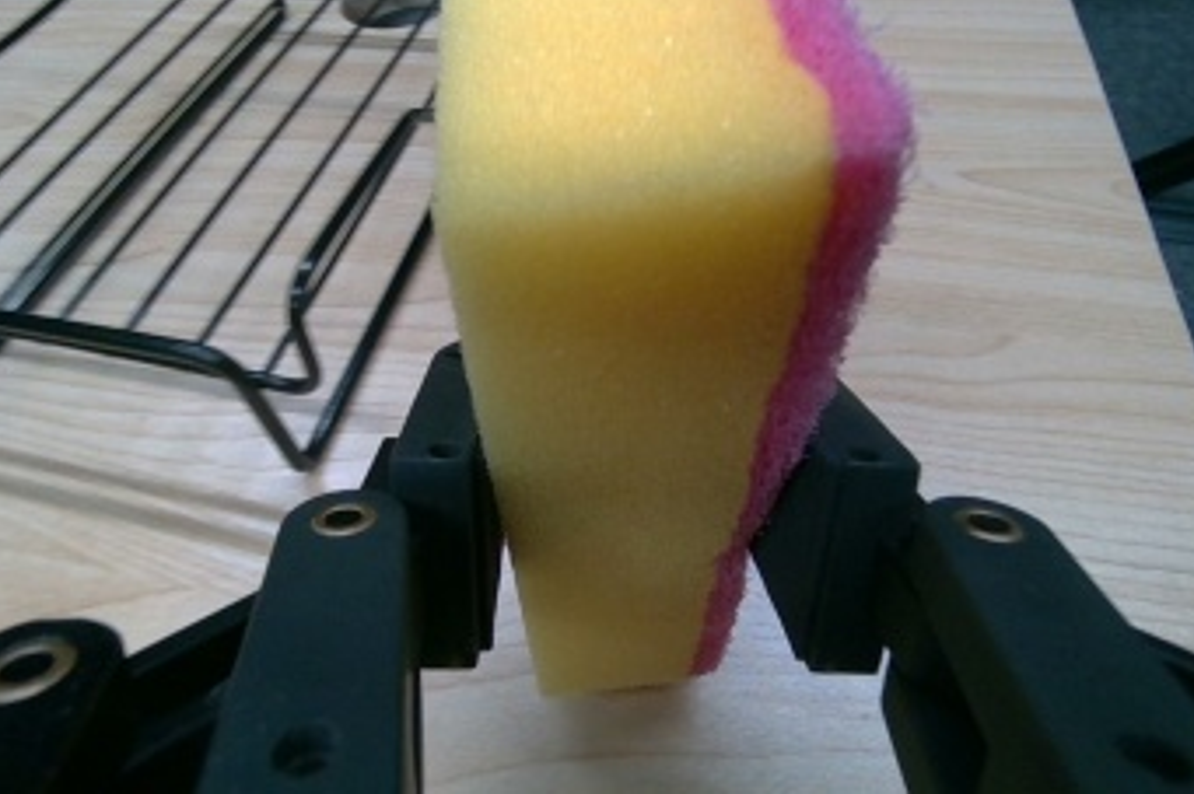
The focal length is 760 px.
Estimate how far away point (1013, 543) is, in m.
0.068
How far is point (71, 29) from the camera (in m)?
0.318
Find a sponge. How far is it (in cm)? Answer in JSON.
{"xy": [677, 117], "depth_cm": 4.2}
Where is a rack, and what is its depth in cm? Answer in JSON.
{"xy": [120, 246], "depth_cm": 23.1}
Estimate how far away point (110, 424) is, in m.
0.189
